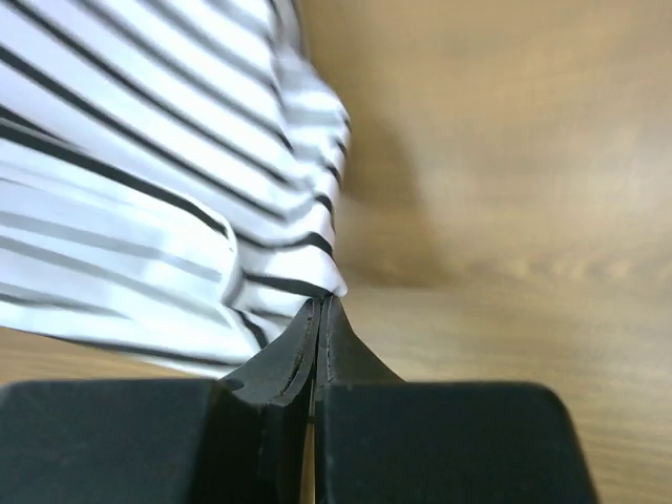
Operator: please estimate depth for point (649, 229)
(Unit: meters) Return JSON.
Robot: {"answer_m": 0.231}
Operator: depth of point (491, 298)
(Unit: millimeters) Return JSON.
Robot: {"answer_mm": 265}
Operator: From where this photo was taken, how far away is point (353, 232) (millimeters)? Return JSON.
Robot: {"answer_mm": 303}
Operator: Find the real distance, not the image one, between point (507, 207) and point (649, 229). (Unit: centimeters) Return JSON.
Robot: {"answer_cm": 7.6}
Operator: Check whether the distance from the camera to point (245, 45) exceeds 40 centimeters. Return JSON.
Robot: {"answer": false}
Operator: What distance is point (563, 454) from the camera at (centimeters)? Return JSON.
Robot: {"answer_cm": 3.0}
